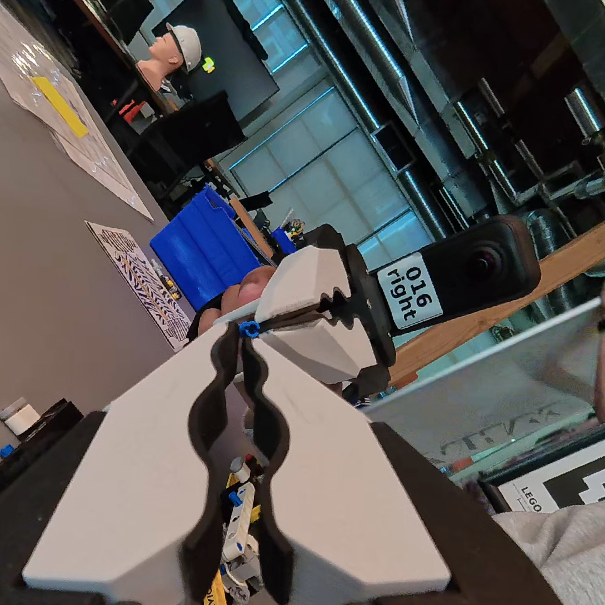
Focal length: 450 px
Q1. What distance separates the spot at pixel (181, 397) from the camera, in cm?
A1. approx. 9.6 centimetres

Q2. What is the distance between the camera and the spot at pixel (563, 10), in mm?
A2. approx. 2701 millimetres

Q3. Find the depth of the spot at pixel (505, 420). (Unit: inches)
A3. approx. 54.3 inches

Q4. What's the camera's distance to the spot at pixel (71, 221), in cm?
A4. approx. 37.8 centimetres

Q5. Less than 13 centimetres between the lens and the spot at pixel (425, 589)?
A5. yes

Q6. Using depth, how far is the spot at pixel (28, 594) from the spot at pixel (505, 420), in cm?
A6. approx. 150.8 centimetres

